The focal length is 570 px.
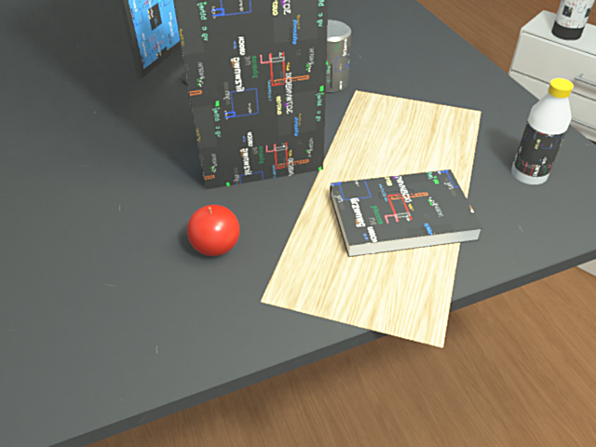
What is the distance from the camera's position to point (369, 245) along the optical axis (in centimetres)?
76.6

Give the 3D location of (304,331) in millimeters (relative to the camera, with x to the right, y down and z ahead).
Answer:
(9, 131, 693)

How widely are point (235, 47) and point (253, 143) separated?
15.6cm

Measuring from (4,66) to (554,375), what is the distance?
162.7 centimetres

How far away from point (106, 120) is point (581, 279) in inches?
64.28

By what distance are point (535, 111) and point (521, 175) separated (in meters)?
0.108

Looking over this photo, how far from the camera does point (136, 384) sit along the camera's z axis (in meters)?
0.646

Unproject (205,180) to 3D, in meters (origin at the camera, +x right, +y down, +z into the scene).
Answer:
(-0.139, -0.065, 0.860)

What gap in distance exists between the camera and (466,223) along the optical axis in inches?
30.81

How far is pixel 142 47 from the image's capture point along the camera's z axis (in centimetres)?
83.0

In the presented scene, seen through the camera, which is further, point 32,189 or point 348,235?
point 32,189

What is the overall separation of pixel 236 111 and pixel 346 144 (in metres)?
0.233

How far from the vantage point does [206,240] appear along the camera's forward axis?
0.738 meters

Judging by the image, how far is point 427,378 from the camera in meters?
1.668

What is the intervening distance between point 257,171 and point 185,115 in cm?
22.6

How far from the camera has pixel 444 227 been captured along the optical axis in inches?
30.63

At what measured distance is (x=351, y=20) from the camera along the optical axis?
1262 millimetres

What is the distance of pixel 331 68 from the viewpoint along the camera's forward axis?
1.019 meters

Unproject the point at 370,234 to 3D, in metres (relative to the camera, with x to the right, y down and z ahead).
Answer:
(0.098, 0.015, 0.771)
